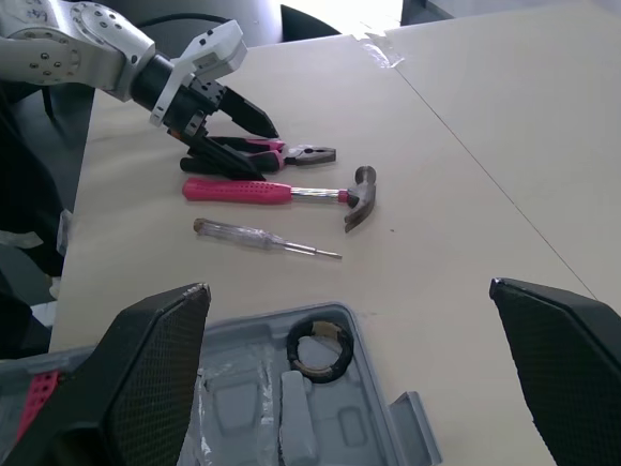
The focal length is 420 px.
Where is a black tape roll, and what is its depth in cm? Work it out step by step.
Pixel: (312, 327)
Endpoints: (287, 351), (352, 351)
Size in the image = 352 - 287 = 65 px
Physical size ≈ 4.3 cm
Distance from the camera = focal length · physical size / size in the image = 420 · 4.3 / 65 = 27.8 cm
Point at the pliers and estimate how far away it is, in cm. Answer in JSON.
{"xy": [267, 154], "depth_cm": 41.5}
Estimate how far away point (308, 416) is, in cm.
24.9
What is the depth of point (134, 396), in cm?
6.2
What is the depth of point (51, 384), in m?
0.267
